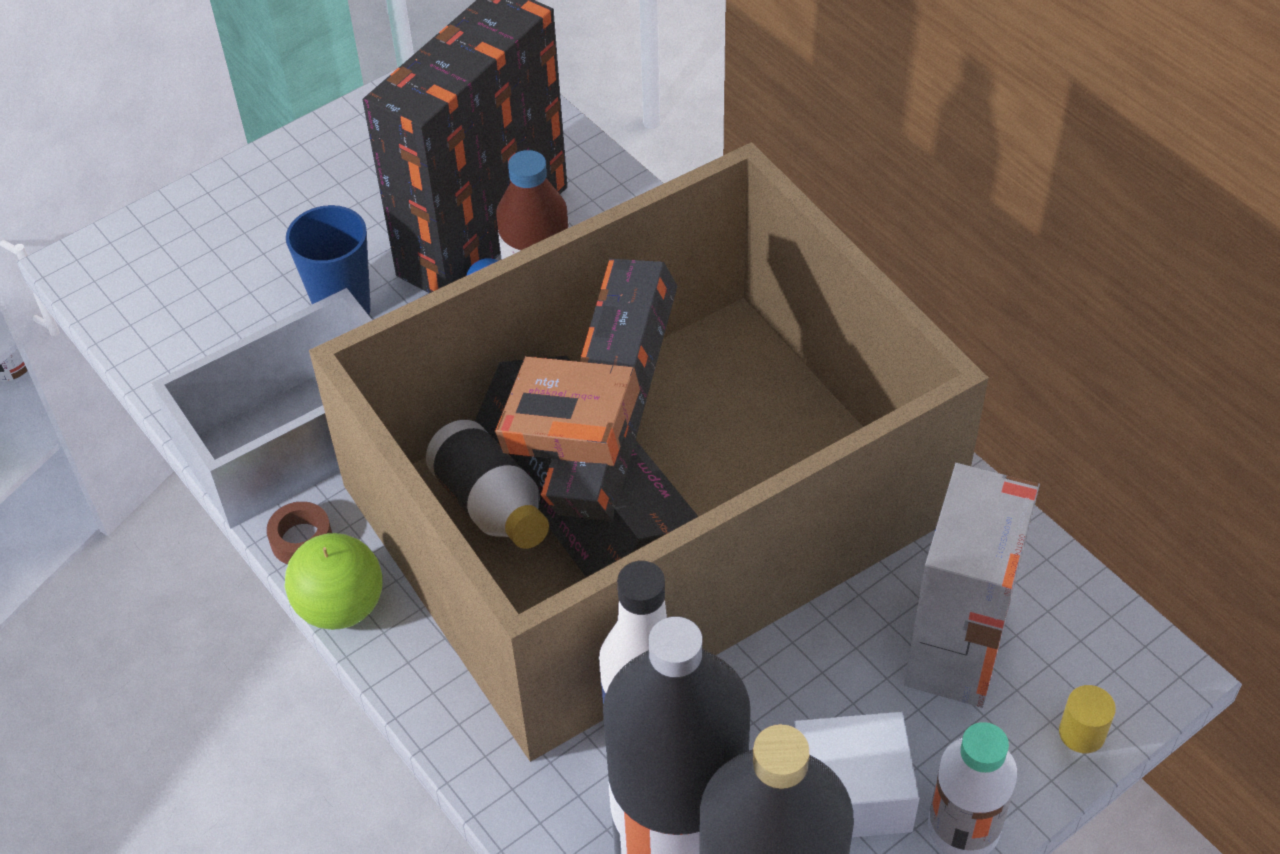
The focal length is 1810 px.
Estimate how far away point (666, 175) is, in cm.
289.4
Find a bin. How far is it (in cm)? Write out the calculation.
Location: (256, 405)
Opposite edges: (250, 335), (321, 481)
Apparent span = √((321 - 250)² + (481 - 335)²) = 162 px
True span ≈ 13.2 cm
Distance = focal length × true span / apparent span = 1810 × 13.2 / 162 = 147.5 cm
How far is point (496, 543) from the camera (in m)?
1.437
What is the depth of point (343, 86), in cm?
261.6
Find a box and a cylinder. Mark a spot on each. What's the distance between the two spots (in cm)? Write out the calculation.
Box: pixel (969, 583), depth ≈ 122.4 cm
Cylinder: pixel (1087, 719), depth ≈ 128.6 cm
Difference across the image ≈ 13.9 cm
Depth difference = 128.6 - 122.4 = 6.2 cm
Distance = √(difference across the image² + depth difference²) = √(13.9² + 6.2²) = 15.2 cm
